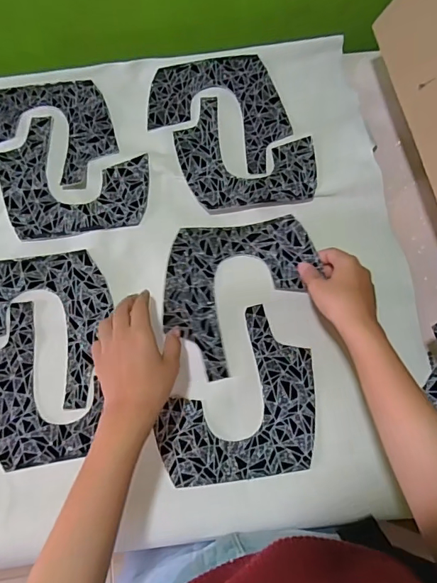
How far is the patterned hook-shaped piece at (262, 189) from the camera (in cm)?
58.7
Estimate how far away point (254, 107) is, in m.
0.603
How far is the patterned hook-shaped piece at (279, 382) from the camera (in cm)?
50.5
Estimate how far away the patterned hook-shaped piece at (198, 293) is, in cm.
52.0
